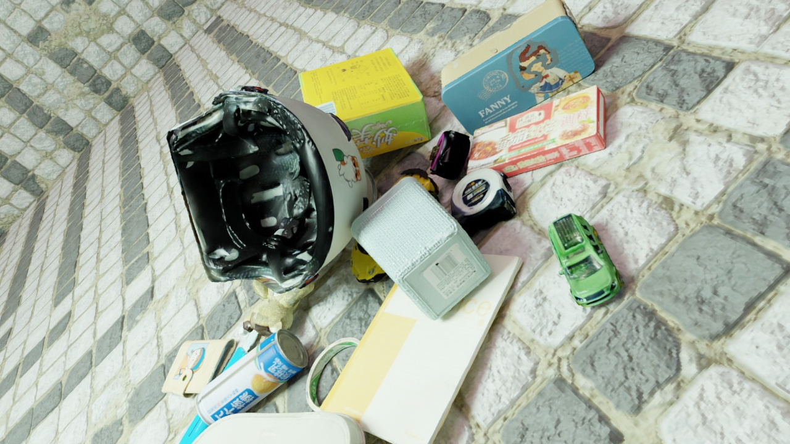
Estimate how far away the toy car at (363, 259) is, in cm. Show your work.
Edge pixels: (428, 174), (357, 280)
Real span ≈ 15.4 cm
Apparent span = √((428 - 357)² + (280 - 174)²) = 128 px
Focal length ≈ 570 px
Distance from the camera = focal length × real span / apparent span = 570 × 15.4 / 128 = 68.6 cm
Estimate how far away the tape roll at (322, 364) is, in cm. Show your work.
Edge pixels: (352, 337), (312, 410)
Real span ≈ 8.9 cm
Apparent span = √((352 - 312)² + (410 - 337)²) = 83 px
Distance from the camera = focal length × real span / apparent span = 570 × 8.9 / 83 = 61.1 cm
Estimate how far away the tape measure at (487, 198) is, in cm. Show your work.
Edge pixels: (451, 215), (511, 187)
Real span ≈ 7.1 cm
Apparent span = √((511 - 451)² + (215 - 187)²) = 66 px
Distance from the camera = focal length × real span / apparent span = 570 × 7.1 / 66 = 61.3 cm
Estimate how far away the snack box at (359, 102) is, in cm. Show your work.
Edge pixels: (302, 100), (407, 71)
Real span ≈ 16.0 cm
Apparent span = √((407 - 302)² + (100 - 71)²) = 109 px
Distance from the camera = focal length × real span / apparent span = 570 × 16.0 / 109 = 83.7 cm
